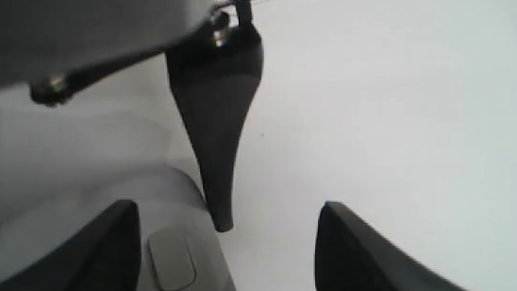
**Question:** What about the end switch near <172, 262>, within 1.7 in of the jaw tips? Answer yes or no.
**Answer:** Yes.

